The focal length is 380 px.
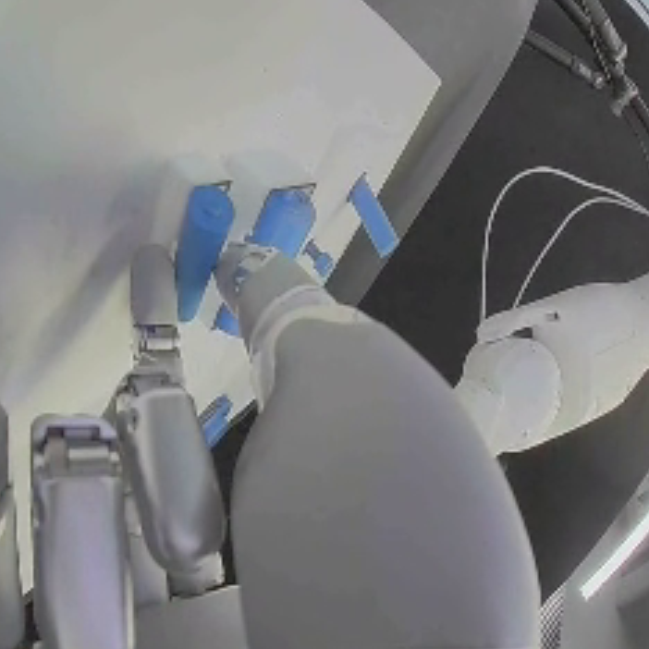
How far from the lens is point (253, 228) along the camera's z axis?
0.485 ft

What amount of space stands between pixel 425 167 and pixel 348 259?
0.161m

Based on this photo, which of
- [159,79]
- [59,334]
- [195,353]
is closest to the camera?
[159,79]

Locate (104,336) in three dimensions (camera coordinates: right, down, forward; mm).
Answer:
(-88, 3, 132)

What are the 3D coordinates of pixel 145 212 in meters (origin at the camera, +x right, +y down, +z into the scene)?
(-0.058, -0.032, 0.114)

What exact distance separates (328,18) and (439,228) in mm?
664

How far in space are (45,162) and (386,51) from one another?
0.180 meters

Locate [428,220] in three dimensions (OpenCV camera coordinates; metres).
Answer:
(0.215, -0.169, 0.758)

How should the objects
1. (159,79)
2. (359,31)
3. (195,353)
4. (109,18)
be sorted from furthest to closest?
(195,353)
(359,31)
(159,79)
(109,18)

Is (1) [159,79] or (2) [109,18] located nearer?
(2) [109,18]

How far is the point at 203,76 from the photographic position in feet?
0.330

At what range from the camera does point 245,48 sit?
108 mm

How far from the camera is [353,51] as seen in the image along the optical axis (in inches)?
6.42

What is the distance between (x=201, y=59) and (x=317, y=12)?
0.180 feet

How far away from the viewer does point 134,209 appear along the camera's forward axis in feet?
0.355

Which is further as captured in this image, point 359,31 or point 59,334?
point 359,31

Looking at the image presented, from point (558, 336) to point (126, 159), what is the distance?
0.385 m

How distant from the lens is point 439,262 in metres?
0.775

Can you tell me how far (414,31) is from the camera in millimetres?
206

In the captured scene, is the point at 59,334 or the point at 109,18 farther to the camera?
the point at 59,334

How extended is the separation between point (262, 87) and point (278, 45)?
1.4 centimetres

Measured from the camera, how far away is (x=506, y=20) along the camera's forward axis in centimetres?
38.2

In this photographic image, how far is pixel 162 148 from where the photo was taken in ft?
0.341
